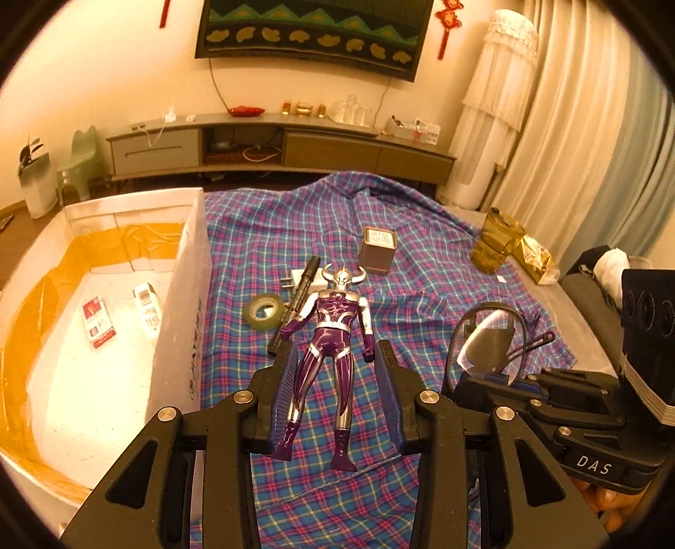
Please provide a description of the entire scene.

A black two-jawed gripper reaches toward a purple and silver horned action figure lying on a plaid cloth, with a roll of tape, a dark pen-like object and a small brown box nearby. An open white box holding two small items stands on the left. In the background are a low cabinet, a wall-mounted television, red hanging decorations and curtains.

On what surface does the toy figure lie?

A blue and purple plaid cloth.

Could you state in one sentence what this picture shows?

The picture shows a black gripper positioned around a toy figure on a plaid cloth in a furnished room, with an open white box to the left.

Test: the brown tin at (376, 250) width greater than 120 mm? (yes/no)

no

